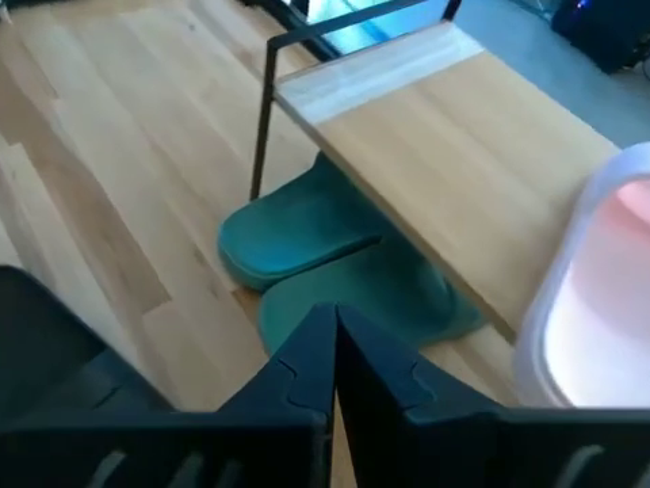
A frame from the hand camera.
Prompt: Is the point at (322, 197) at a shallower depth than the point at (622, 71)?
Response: Yep.

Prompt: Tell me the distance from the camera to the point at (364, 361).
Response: Around 7.6 centimeters.

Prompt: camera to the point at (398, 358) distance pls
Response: Around 7.6 centimeters.

